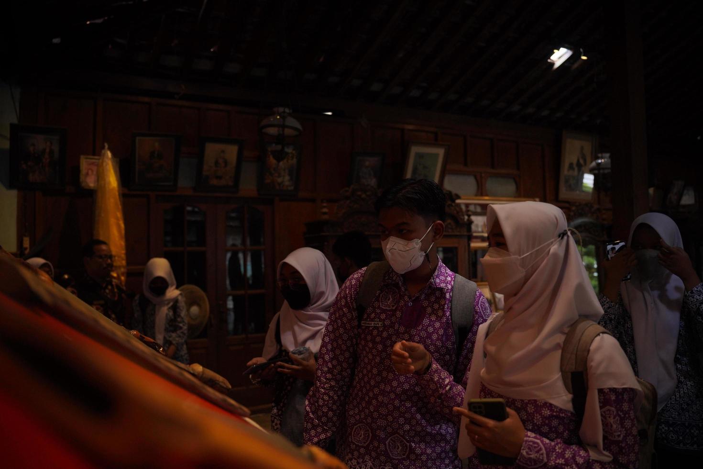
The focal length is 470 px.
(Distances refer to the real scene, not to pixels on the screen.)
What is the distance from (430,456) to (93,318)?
1.60 meters

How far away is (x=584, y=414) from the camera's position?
1287 mm

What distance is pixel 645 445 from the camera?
146cm

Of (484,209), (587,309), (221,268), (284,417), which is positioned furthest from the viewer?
(484,209)

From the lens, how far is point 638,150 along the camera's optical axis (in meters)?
3.86

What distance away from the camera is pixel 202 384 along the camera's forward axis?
468 mm

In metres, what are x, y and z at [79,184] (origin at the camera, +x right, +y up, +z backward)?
(-3.39, 0.63, -5.88)

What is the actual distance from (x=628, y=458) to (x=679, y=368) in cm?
148

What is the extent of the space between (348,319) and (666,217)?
1.98 meters

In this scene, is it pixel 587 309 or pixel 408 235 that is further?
pixel 408 235

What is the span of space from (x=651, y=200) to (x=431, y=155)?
5.99 m

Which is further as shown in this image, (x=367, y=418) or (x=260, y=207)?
(x=260, y=207)

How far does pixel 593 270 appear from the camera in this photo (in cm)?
841

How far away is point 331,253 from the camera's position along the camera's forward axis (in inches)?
236

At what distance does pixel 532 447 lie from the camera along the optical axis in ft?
4.06

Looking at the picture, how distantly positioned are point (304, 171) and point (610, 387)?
642cm

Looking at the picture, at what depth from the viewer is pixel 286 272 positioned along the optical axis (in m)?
2.88

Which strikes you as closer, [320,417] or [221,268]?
[320,417]

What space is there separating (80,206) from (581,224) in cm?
772

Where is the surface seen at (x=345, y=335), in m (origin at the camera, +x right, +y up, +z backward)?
(-0.03, -0.42, -1.97)

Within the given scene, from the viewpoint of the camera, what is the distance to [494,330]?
5.08ft

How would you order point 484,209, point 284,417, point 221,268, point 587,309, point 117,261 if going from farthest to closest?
1. point 484,209
2. point 221,268
3. point 117,261
4. point 284,417
5. point 587,309

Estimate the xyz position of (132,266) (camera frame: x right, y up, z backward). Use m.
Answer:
(-2.86, -0.41, -6.16)
